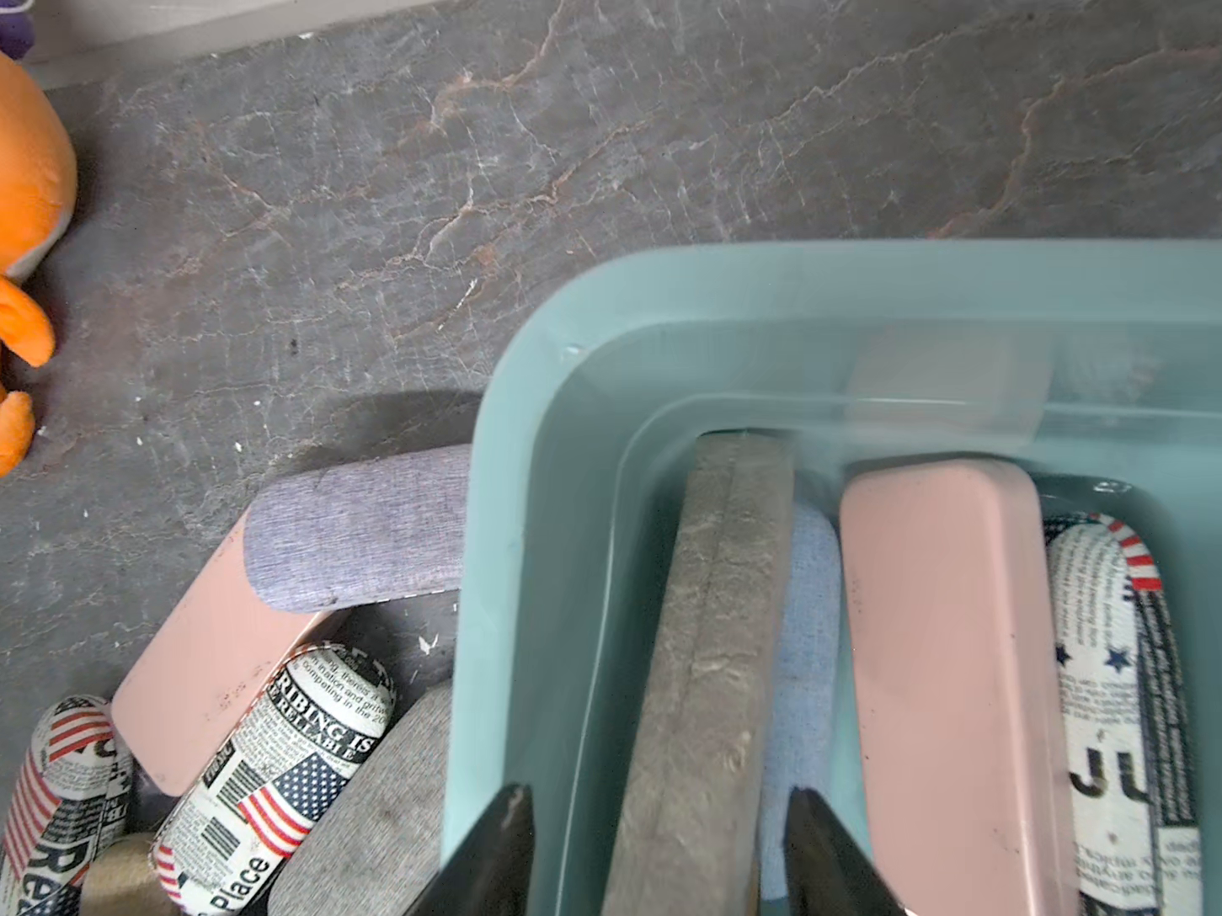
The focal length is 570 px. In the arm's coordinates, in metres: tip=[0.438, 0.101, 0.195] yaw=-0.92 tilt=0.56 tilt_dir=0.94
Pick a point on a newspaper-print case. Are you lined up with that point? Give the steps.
Newspaper-print case: at (1112, 685)
Going straight down, the gripper lands at: (735, 630)
Gap right in the image ~ 0.127 m
Gap up in the image ~ -0.002 m
Image right, in the arm's axes = (cos(yaw), sin(yaw)) = (cos(-0.92), sin(-0.92)) = (0.606, -0.796)
Image up, in the arm's axes = (-sin(yaw), cos(yaw)) = (0.796, 0.606)
Move = gap right * image right + gap up * image up = 0.127 * (0.606, -0.796) + (-0.002) * (0.796, 0.606) = (0.075, -0.102) m
Target = tip + move = (0.438, 0.101) + (0.075, -0.102) = (0.513, -0.001) m
Distance to move = sqrt(0.075**2 + (-0.102)**2) = 0.127 m
Lined up (within 0.02 m)? 0.127 >= 0.02, so no
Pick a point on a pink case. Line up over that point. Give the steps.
Pink case: at (955, 685)
Going straight down, the gripper lands at: (735, 630)
Gap right in the image ~ 0.081 m
Gap up in the image ~ -0.006 m
Image right, in the arm's axes = (cos(yaw), sin(yaw)) = (cos(-0.92), sin(-0.92)) = (0.606, -0.796)
Image up, in the arm's axes = (-sin(yaw), cos(yaw)) = (0.796, 0.606)
Move = gap right * image right + gap up * image up = 0.081 * (0.606, -0.796) + (-0.006) * (0.796, 0.606) = (0.044, -0.068) m
Target = tip + move = (0.438, 0.101) + (0.044, -0.068) = (0.482, 0.033) m
Distance to move = sqrt(0.044**2 + (-0.068)**2) = 0.081 m
Lined up before the move (within 0.02 m)? 0.081 >= 0.02, so no
